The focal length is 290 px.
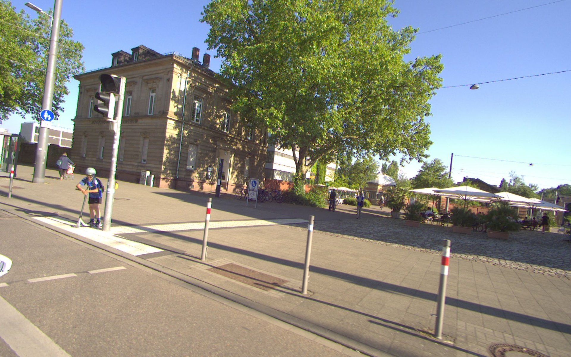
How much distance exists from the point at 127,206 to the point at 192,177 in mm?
13591

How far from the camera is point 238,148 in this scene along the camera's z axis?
96.4 ft

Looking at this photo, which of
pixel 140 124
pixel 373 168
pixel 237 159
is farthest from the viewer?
pixel 373 168

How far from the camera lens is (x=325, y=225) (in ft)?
45.0

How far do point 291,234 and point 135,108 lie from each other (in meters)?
21.7

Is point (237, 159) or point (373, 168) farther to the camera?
point (373, 168)

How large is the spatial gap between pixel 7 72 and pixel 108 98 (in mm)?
32236

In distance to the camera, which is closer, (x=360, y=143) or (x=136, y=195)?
(x=136, y=195)

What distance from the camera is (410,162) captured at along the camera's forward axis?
1040 inches

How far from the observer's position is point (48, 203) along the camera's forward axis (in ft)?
33.5

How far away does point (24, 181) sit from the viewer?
16.2m

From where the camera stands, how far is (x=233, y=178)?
29133 millimetres

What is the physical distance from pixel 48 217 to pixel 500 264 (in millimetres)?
12122

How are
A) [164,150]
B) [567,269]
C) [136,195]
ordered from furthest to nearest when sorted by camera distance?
[164,150]
[136,195]
[567,269]

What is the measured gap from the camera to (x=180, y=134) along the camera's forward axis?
77.3 feet

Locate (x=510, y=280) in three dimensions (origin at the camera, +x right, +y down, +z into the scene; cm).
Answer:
(488, 198, 641)

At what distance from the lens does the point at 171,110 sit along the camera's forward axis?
2271 cm

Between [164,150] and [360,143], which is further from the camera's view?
[360,143]

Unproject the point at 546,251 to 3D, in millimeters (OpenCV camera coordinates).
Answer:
(10514, 2515, 11867)

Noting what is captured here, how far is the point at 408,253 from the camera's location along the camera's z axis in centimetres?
836

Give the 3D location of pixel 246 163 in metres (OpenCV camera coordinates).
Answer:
(-4.30, -2.39, 31.02)

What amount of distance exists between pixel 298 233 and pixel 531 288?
6089 millimetres

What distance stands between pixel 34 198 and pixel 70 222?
16.4 ft
